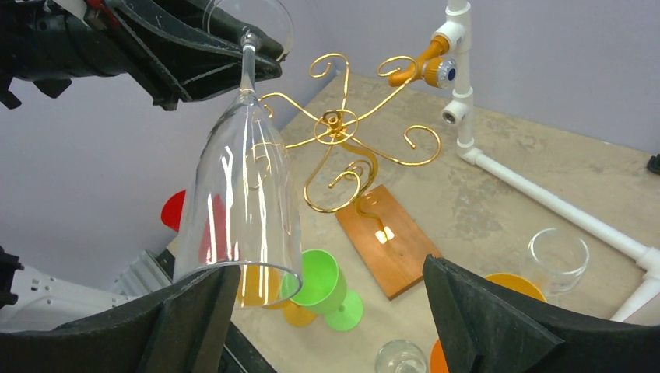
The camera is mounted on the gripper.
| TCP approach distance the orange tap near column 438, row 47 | 40.3cm |
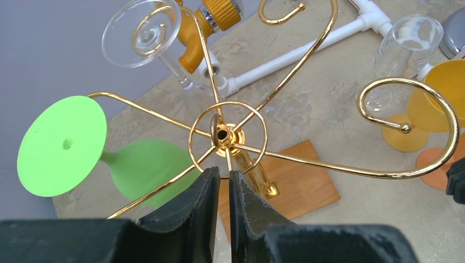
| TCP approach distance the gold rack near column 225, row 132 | 2.7cm |
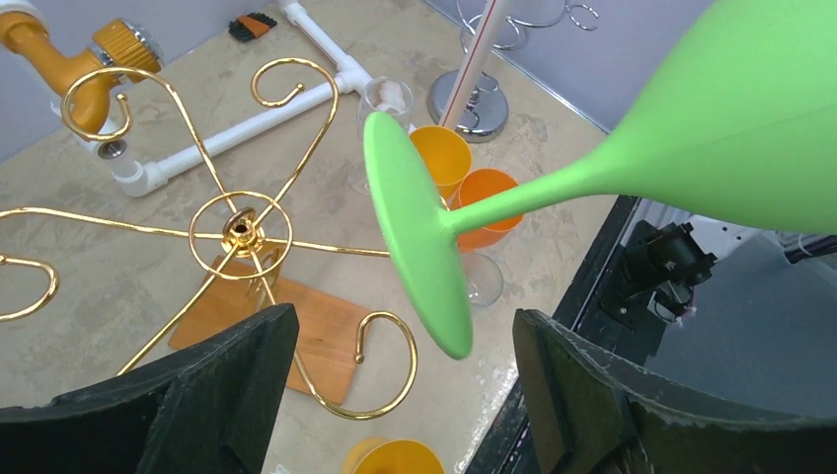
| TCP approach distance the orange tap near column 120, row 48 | 20.7cm |
